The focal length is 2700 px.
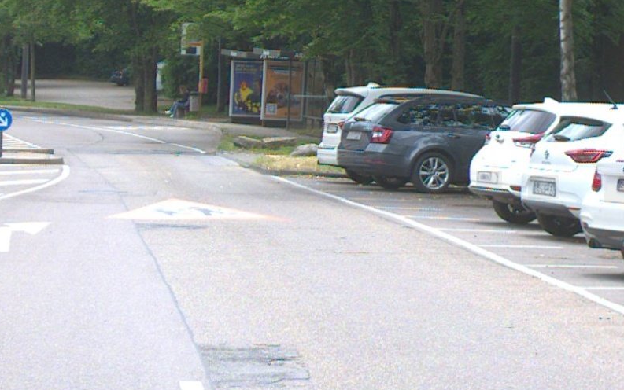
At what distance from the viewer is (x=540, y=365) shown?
15479 mm

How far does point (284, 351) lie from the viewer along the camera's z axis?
15755 mm

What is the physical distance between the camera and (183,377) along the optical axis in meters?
14.3

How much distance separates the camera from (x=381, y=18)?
68.7 metres

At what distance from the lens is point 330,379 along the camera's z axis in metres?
14.3

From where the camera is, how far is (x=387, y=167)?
40.7m

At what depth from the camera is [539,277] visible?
22.7 metres

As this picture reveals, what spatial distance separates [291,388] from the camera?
1386 centimetres
